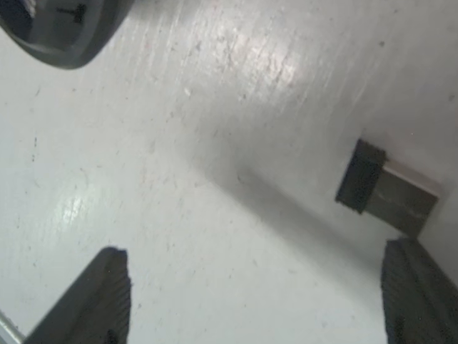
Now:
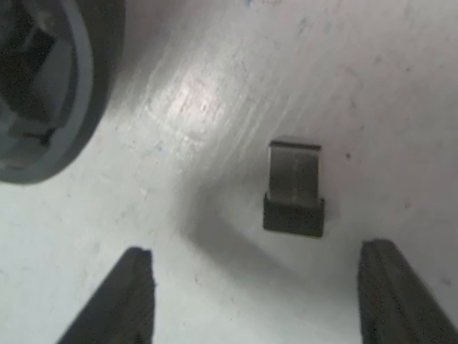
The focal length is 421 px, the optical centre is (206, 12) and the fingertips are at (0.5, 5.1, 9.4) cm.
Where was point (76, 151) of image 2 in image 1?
[108, 32]
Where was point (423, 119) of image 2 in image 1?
out of view
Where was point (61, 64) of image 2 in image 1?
out of view
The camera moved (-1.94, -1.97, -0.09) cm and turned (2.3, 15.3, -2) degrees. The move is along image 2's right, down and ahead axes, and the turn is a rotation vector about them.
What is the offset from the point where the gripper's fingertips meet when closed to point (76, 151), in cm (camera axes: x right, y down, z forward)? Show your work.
In image 1: (108, 32)
Lens distortion: small
Without the rotation = (108, 32) rotated by (-2.3, -15.3, 2) degrees = (-23, 46)
Parallax in y = 46 - 151 = -105 px
Pixels from centre = 46 - 12 = 34 px
Depth = (focal length * move down - pixels from centre * move ahead) / parallax = (421 * (-1.97) - 34 * (-0.09)) / (-105) = (-829.37 - (-3.06)) / (-105) = -826.31 / (-105) = 7.9 cm
Right of the camera ≈ -2.4 cm
Down from the camera ≈ 2.4 cm
Offset = (right, down, depth) - fingertips = (-2.4, 2.4, 7.9) - (0.5, 5.1, 9.4) = (-2.9, -2.7, -1.5) cm
Between the fingers? no
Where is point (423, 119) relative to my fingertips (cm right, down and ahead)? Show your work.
In image 1: out of view, so can't triangulate
Depth by eye ≈ 8.9 cm
Right of the camera ≈ 4.6 cm
Down from the camera ≈ 2.1 cm
Offset = (right, down, depth) - fingertips = (4.6, 2.1, 8.9) - (0.5, 5.1, 9.4) = (4.1, -3.0, -0.5) cm
Between the fingers? no
